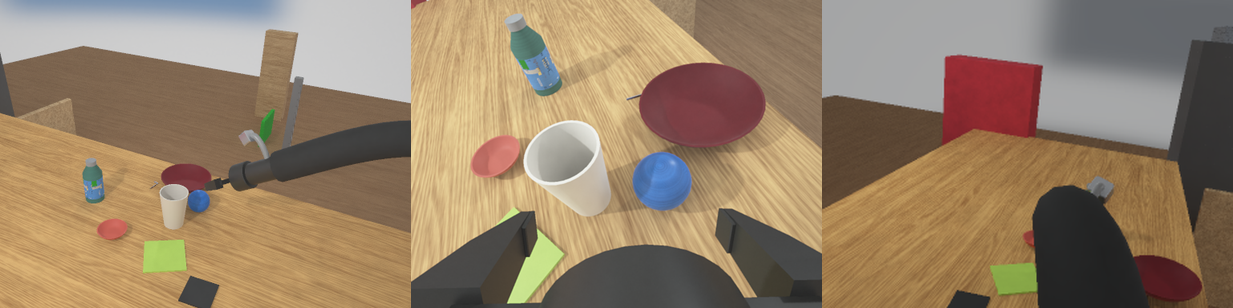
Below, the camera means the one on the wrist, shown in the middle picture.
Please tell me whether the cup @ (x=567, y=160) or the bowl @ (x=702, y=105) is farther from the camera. The bowl
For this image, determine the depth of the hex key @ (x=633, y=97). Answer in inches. About 16.5 inches
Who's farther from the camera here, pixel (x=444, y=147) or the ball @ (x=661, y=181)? Pixel (x=444, y=147)
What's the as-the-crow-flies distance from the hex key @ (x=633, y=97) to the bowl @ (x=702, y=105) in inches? About 4.5 inches
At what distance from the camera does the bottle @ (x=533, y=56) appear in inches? About 16.1 inches
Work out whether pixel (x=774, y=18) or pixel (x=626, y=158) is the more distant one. Pixel (x=774, y=18)
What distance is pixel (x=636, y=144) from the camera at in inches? About 14.3 inches
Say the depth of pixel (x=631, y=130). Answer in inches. About 15.0 inches
